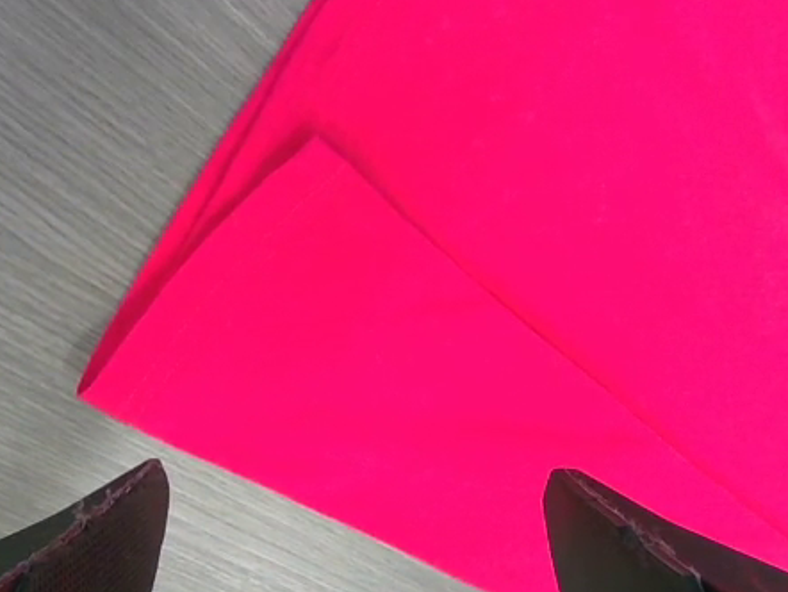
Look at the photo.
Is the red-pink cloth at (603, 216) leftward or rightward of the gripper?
Hmm, right.
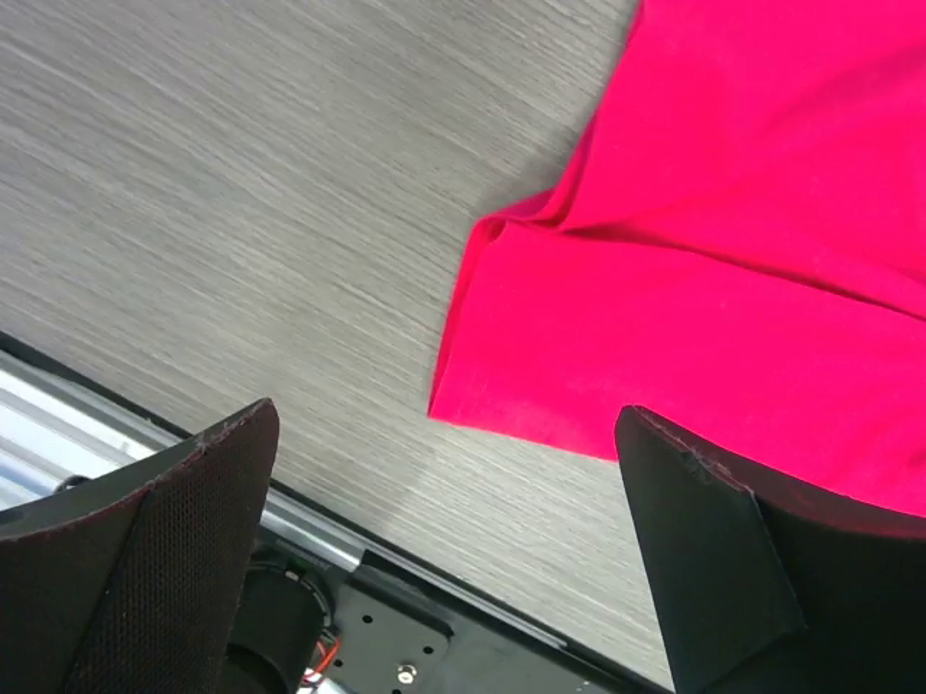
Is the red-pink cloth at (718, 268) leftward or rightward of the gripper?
Hmm, right.
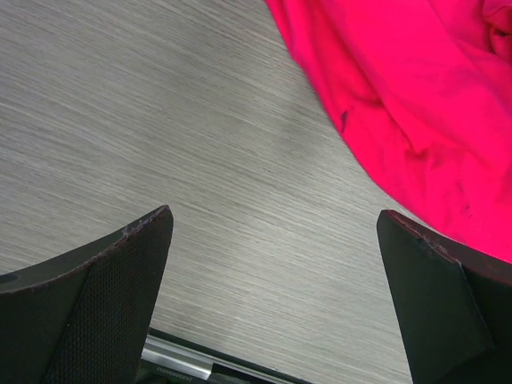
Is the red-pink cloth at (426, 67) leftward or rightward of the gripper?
Hmm, right.
